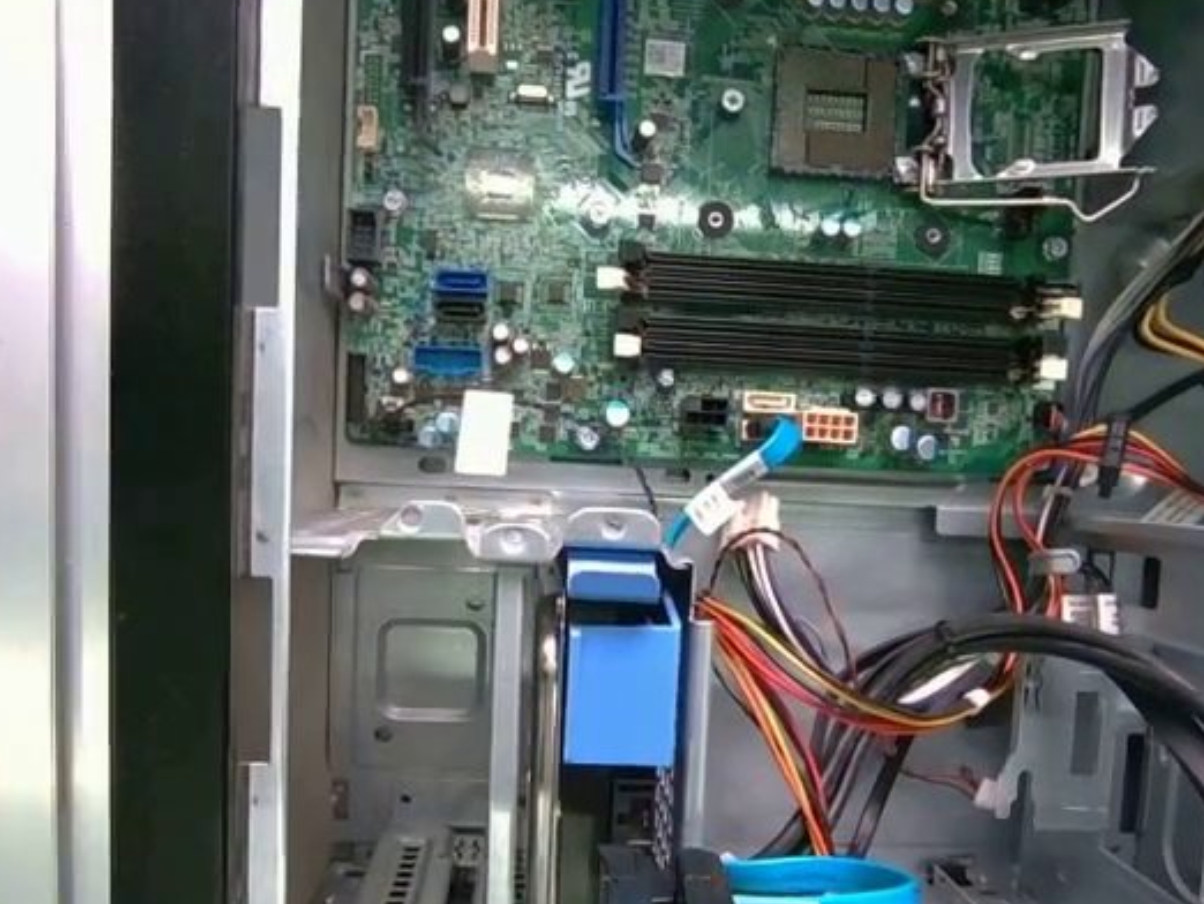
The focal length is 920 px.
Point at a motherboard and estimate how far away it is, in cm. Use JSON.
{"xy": [642, 217], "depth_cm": 29.8}
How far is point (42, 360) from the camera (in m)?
0.308
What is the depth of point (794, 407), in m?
0.301
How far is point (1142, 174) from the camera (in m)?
0.286
